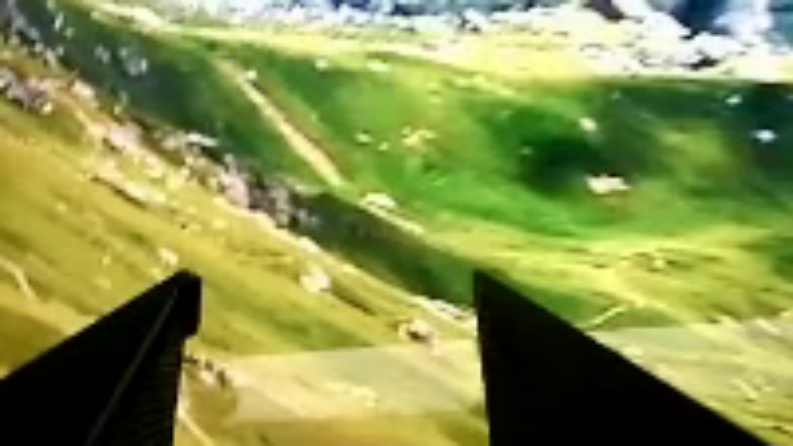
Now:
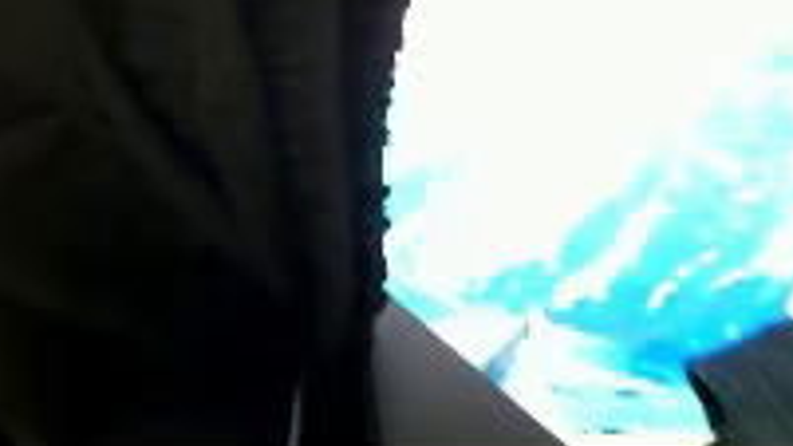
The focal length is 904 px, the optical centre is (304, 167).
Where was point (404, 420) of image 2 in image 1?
on the gripper
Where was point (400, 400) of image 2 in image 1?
on the gripper
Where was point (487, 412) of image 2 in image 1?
on the gripper
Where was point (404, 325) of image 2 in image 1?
on the gripper
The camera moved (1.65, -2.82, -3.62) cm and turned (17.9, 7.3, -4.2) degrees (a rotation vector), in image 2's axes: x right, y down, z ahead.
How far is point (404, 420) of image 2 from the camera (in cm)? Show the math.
Same point in image 1: it moves with the camera, so can't triangulate
Depth ~ 11.3 cm
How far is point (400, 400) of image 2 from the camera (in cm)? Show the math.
Same point in image 1: it moves with the camera, so can't triangulate
Depth ~ 11.7 cm
